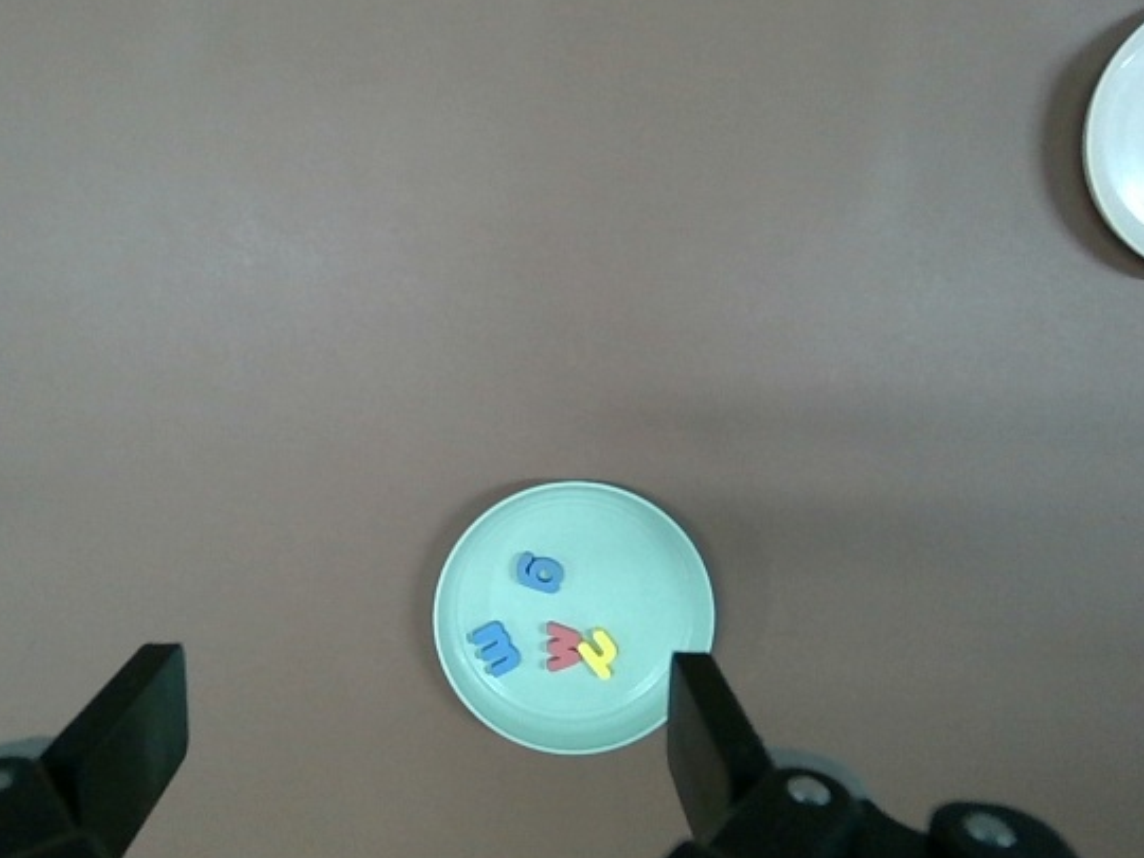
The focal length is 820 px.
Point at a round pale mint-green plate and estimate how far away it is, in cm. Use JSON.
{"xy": [632, 583], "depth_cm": 60.2}
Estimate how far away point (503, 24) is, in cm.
58.2
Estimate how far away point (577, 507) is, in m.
0.598
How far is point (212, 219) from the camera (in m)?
0.591
